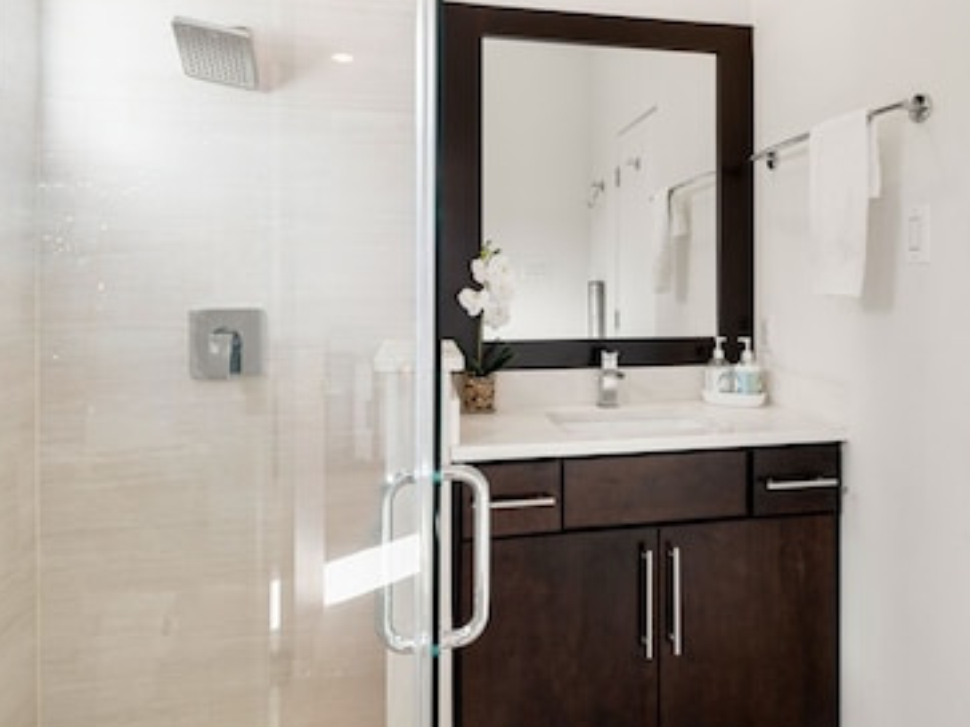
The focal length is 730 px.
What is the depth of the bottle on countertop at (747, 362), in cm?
207.0
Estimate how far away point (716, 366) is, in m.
2.131
